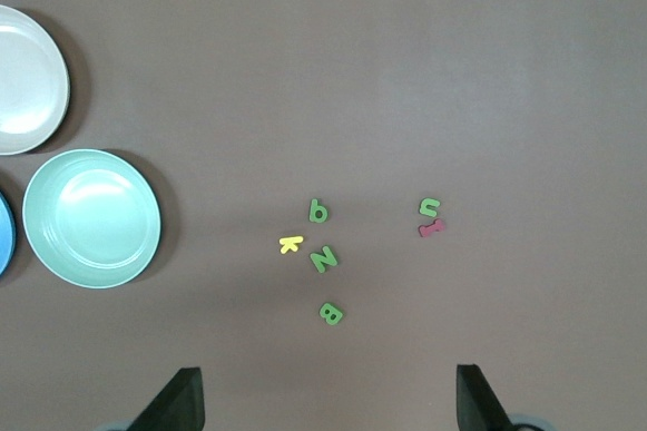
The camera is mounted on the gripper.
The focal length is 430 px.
To pick up the mint green plate @ (x=90, y=207), how wide is it across (centimeters)? Tell me briefly.
Answer: I'd estimate 19.4cm.
Please report the distance between the lens and the mint green plate @ (x=90, y=207). Give it in centimeters. Tell me briefly.
Answer: Approximately 61.9cm.
